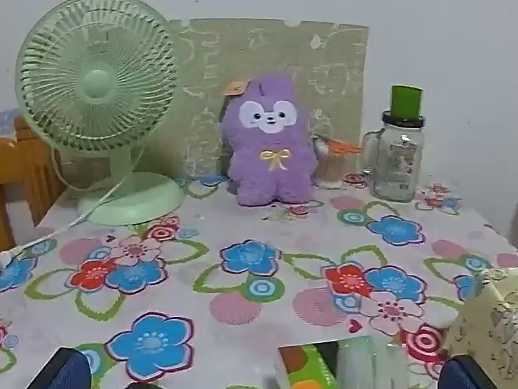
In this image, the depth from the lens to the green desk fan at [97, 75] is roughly 44 centimeters.
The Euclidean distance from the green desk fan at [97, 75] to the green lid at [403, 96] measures 44 centimeters.
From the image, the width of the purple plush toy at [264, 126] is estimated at 12 centimeters.
